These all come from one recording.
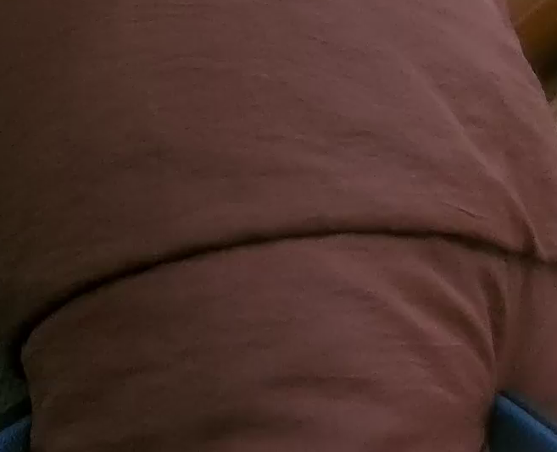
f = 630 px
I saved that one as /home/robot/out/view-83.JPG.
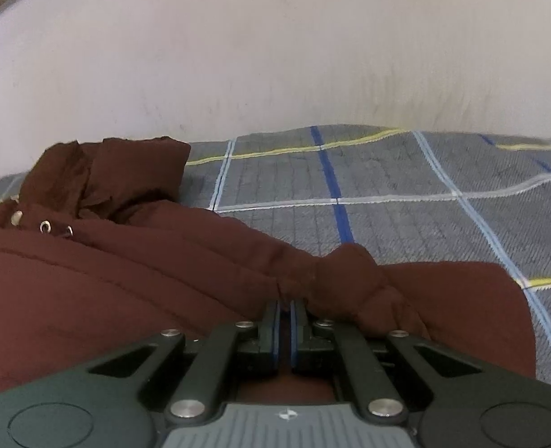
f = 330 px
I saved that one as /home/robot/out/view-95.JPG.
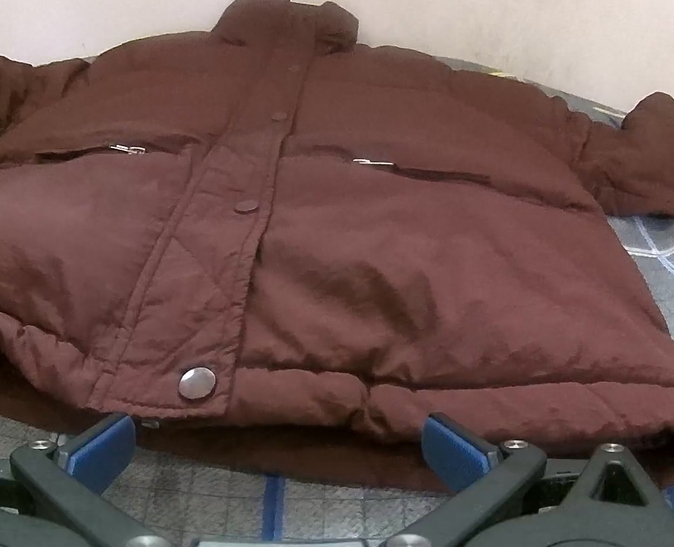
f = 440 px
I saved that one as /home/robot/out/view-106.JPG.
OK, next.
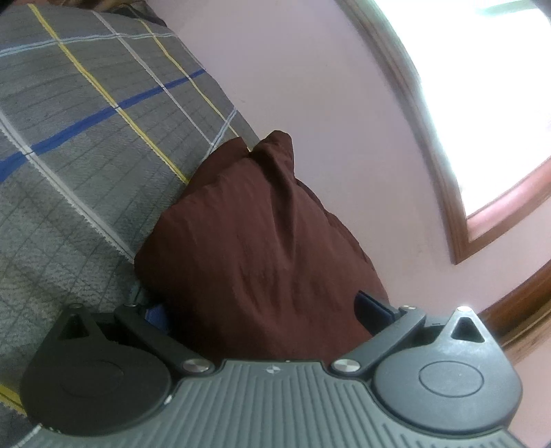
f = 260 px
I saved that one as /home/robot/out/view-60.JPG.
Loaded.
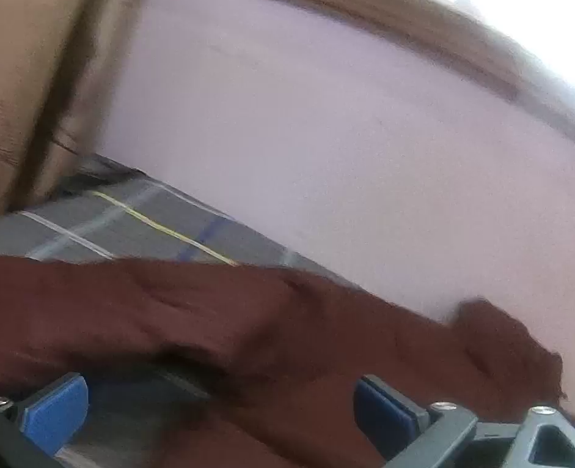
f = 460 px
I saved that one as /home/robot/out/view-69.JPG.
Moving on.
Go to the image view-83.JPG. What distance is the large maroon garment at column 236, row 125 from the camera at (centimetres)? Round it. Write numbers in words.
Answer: Thirteen centimetres
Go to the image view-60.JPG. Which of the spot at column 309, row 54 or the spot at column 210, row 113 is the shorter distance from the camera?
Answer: The spot at column 210, row 113
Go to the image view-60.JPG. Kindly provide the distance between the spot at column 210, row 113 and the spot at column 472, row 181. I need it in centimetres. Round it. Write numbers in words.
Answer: Seventy-eight centimetres
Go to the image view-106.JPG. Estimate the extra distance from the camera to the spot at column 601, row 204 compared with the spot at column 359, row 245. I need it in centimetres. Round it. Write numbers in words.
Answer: Thirteen centimetres
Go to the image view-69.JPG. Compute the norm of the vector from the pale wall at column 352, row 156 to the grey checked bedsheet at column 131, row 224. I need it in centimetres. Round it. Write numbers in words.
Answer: Thirty centimetres
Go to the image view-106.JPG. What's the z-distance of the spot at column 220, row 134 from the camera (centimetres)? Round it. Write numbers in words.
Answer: Thirty-three centimetres
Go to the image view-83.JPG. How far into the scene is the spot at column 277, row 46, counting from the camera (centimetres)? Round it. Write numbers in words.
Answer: Fourteen centimetres
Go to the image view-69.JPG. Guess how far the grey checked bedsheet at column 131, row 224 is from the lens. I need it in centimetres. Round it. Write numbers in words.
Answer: Fifty-one centimetres
